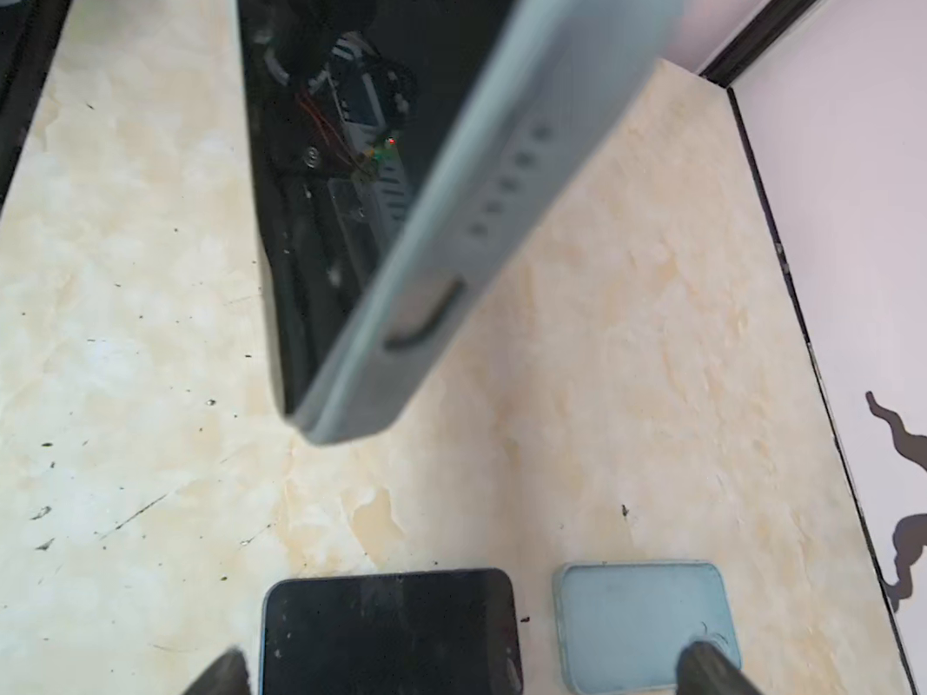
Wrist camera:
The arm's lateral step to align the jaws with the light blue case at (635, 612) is 4.5 inches to the right.
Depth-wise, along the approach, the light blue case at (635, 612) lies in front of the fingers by 8.8 inches.
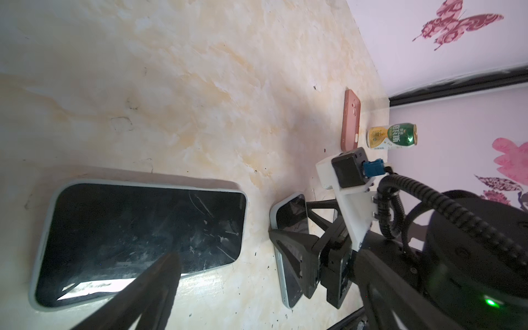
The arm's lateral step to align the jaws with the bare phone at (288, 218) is 1.3 inches to the right.
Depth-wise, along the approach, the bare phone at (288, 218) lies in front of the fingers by 5.4 inches.
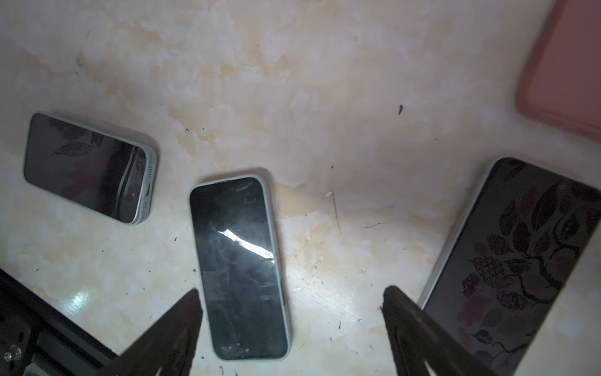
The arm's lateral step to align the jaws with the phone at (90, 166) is 7.9 inches to the left.
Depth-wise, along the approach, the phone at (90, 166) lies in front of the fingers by 4.9 inches.
